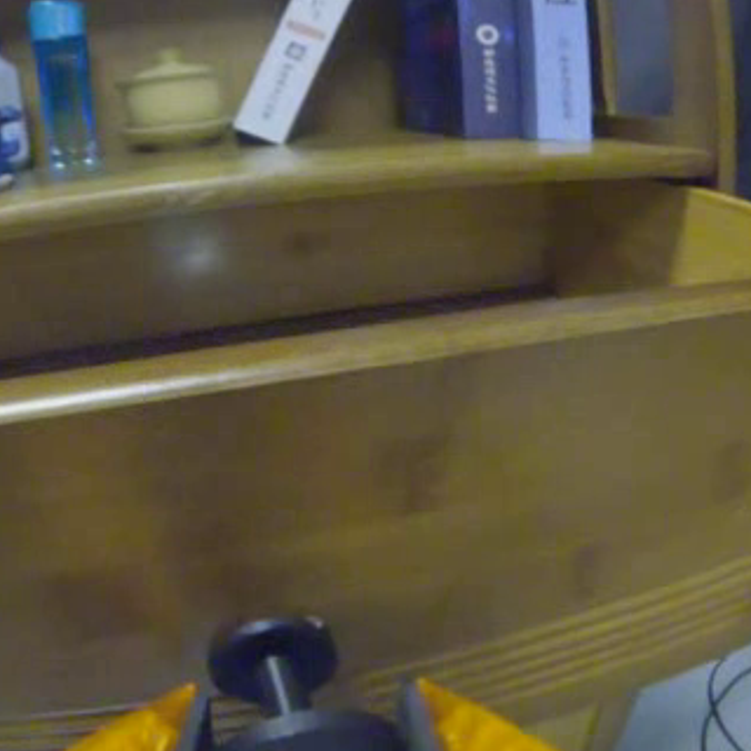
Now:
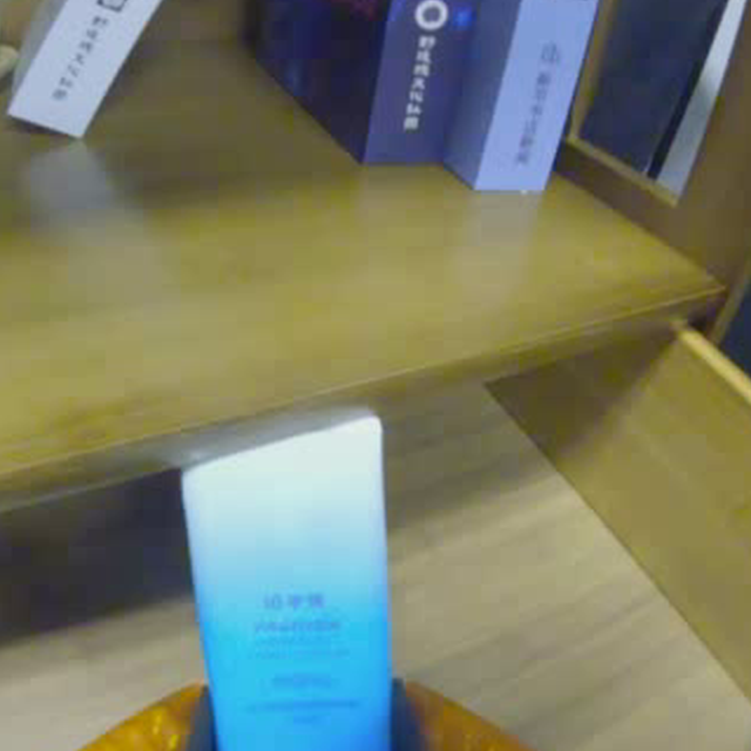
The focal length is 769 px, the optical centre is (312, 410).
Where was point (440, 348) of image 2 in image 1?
[494, 165]
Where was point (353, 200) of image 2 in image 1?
[458, 151]
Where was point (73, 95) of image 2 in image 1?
[275, 114]
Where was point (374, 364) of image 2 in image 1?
[451, 167]
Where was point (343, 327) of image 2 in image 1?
[437, 163]
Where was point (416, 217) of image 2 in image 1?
[499, 155]
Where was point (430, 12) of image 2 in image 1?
[486, 34]
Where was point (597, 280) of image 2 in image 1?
[613, 154]
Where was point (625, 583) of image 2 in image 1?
hidden
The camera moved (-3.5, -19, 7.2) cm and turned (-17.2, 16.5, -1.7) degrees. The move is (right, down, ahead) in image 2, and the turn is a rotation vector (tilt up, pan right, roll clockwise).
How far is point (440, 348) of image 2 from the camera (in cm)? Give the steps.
Match in image 1: (494, 165)
Lens distortion: too large to triangulate
Estimated depth ≈ 19.9 cm
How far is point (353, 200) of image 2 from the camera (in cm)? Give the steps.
Match in image 1: (458, 151)
Lens distortion: too large to triangulate
Estimated depth ≈ 26.2 cm
